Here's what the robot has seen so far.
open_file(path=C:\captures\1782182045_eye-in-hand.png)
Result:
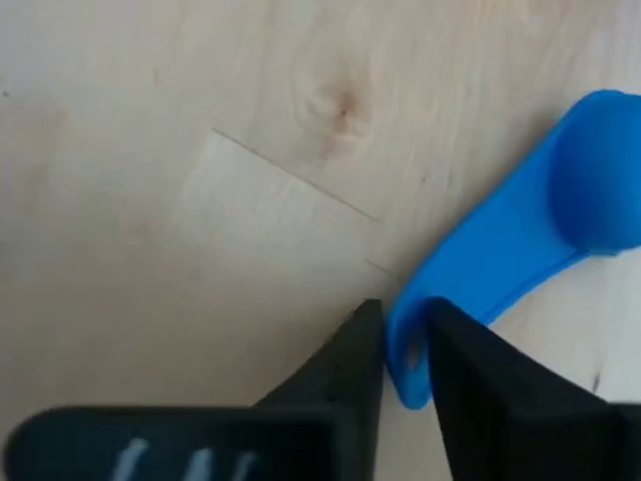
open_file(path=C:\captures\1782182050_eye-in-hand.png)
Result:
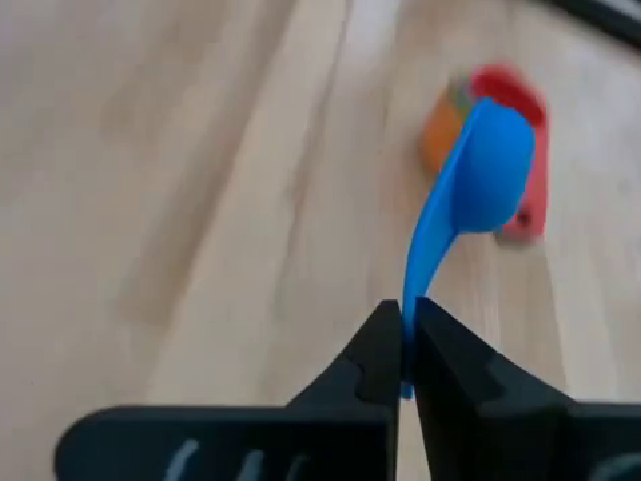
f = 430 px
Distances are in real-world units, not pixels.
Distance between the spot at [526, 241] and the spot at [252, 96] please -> 8.9 inches
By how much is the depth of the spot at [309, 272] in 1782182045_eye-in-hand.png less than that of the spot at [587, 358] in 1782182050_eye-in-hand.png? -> 7.1 inches
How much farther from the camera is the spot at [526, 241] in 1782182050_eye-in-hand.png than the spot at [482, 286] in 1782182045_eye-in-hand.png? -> 8.2 inches
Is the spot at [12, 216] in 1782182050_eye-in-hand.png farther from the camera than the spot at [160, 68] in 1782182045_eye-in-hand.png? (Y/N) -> Y
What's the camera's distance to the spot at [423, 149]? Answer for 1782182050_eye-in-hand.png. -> 12.6 inches
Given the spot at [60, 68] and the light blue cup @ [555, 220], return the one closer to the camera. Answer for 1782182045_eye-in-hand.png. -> The spot at [60, 68]
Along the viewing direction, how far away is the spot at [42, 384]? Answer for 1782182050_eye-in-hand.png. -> 7.2 inches
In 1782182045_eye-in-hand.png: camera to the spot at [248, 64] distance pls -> 3.4 inches
